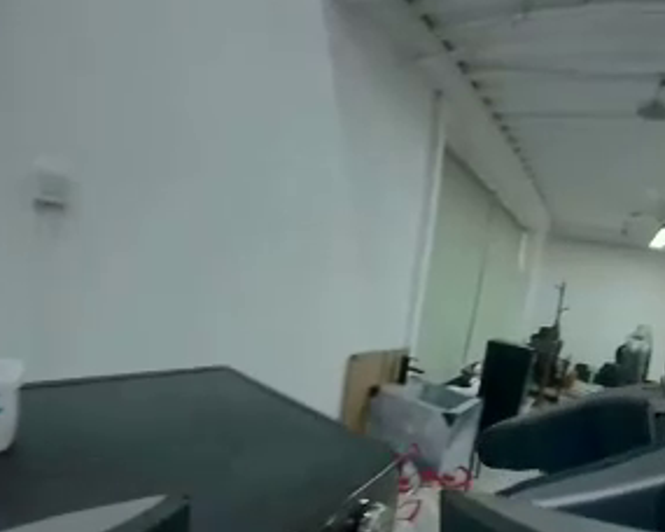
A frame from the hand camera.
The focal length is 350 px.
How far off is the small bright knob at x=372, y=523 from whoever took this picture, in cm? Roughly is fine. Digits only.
36
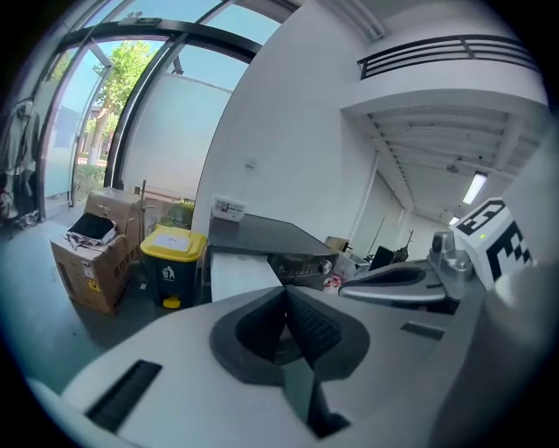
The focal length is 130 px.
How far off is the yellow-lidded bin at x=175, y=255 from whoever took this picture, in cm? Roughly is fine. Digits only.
62
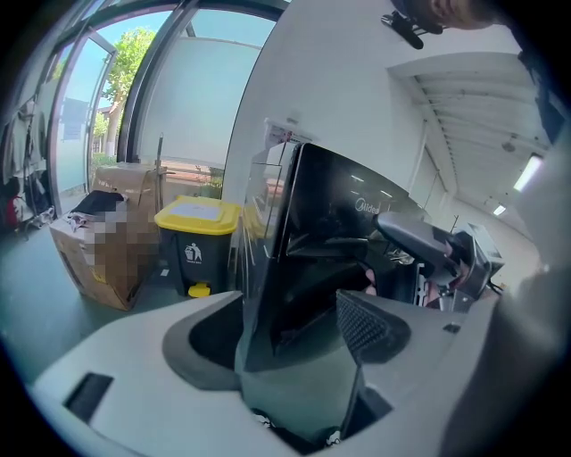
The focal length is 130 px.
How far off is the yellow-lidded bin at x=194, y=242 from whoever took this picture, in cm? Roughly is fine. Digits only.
51
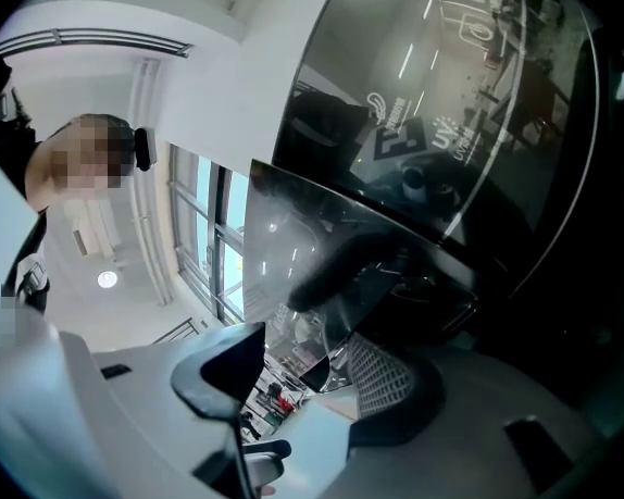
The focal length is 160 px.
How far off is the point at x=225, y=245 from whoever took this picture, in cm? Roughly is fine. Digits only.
236
